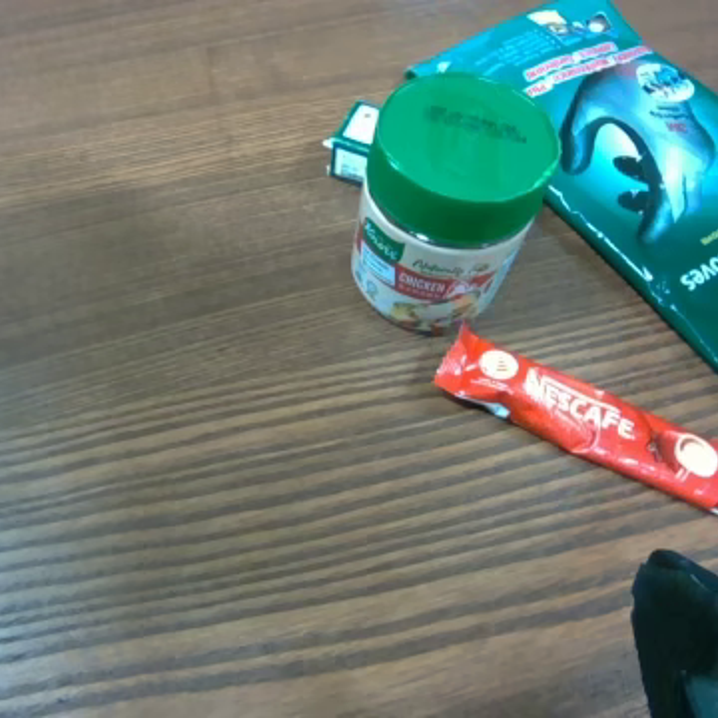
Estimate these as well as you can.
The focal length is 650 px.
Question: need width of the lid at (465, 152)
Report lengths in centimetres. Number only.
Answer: 6.0

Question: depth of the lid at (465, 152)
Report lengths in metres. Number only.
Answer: 0.223

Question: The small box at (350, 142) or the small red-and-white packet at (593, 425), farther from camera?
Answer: small box

